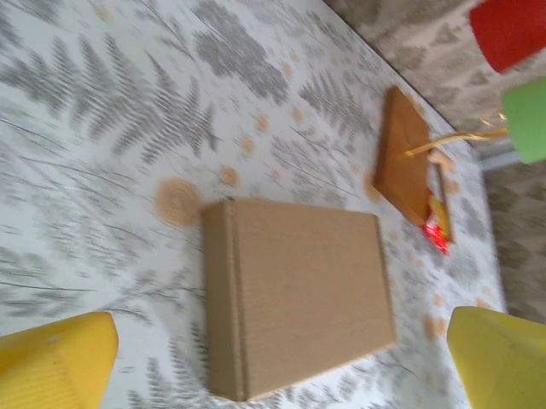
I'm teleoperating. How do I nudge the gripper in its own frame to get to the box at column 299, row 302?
right by 1.6 centimeters / down by 11.4 centimeters / forward by 13.6 centimeters
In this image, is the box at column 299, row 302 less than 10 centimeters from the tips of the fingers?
no
